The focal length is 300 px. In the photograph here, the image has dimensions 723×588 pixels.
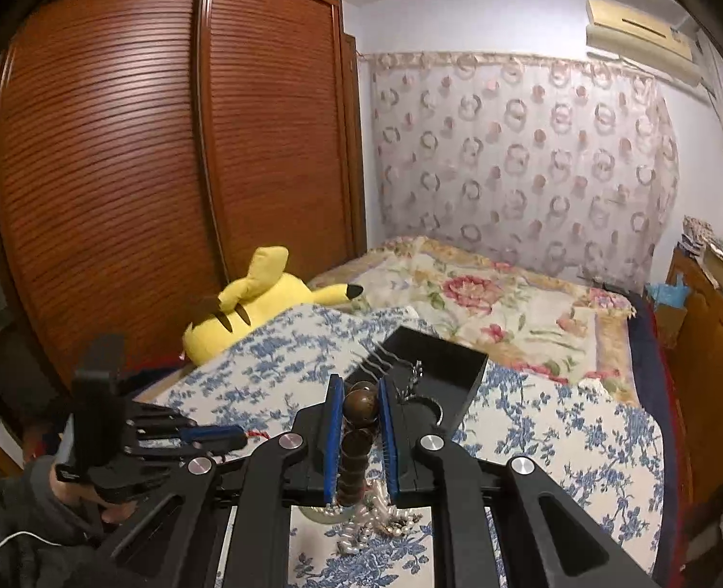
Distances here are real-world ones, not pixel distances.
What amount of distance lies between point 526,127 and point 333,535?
2.174m

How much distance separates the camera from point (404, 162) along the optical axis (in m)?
2.123

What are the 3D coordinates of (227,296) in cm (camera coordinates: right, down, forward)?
(-33.6, 0.3, 69.1)

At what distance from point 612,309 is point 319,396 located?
128.1 cm

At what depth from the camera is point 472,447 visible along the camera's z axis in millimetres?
279

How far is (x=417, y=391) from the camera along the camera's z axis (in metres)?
0.362

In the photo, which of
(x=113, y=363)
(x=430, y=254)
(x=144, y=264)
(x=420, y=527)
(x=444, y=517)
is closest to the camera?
(x=444, y=517)

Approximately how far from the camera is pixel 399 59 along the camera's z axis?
172.4 centimetres

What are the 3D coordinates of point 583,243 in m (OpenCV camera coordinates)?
(1.509, -0.370, 1.586)

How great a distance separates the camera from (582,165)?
1.387m

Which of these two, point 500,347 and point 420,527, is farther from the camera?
point 500,347

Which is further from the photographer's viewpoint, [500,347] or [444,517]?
[500,347]

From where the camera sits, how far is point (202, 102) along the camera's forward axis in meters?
0.679

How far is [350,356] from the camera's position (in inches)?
17.23

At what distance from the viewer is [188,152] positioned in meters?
0.746

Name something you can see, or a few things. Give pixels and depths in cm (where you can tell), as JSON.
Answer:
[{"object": "wooden wardrobe", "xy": [147, 180], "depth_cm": 65.7}, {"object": "dark wooden bead bracelet", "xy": [360, 406]}, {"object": "box", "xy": [454, 367], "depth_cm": 36.3}, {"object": "floral bedspread", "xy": [482, 305], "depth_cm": 106.6}]

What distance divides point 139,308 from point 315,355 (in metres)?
0.681

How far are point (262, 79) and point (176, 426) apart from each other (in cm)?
111.0
